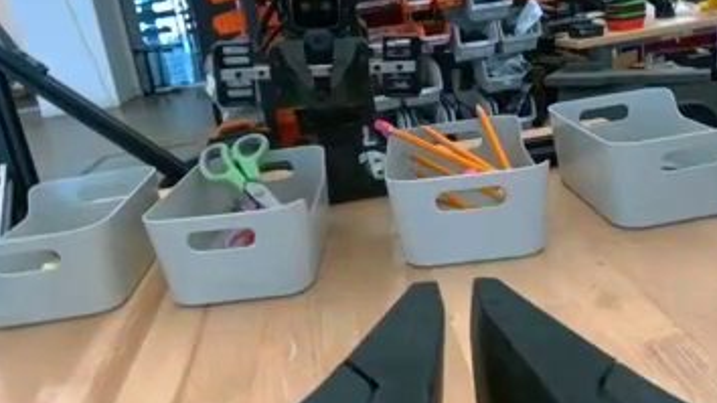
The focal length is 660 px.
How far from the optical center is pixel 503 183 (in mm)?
519

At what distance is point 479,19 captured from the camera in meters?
2.241

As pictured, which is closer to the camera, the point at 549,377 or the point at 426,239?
the point at 549,377

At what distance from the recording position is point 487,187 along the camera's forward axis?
0.529 meters

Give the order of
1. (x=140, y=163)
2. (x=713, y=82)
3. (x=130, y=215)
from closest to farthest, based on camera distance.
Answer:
(x=130, y=215)
(x=140, y=163)
(x=713, y=82)

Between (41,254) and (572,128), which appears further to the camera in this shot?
(572,128)

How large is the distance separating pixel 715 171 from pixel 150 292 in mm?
508

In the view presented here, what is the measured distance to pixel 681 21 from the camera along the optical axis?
2270mm

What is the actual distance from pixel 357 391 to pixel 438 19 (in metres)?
2.375

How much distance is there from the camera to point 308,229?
0.543 metres

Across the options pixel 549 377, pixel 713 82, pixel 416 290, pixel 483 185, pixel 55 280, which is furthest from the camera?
pixel 713 82

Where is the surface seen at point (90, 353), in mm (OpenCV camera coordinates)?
(-206, 117, 514)

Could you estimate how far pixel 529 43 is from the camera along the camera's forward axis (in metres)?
2.234

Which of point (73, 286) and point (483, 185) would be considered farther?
point (73, 286)

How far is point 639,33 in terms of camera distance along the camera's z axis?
7.389ft

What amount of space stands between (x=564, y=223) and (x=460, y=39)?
1821mm

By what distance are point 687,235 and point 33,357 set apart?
539 millimetres

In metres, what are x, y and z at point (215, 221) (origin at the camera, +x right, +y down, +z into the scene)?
(-0.112, 0.016, 0.524)

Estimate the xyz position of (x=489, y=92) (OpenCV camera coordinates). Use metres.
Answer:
(0.475, -0.396, 2.348)

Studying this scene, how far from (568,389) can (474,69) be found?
2.361 meters

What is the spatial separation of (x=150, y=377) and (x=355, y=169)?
14.16 inches

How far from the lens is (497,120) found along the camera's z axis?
68.5 centimetres

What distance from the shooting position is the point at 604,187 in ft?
1.894
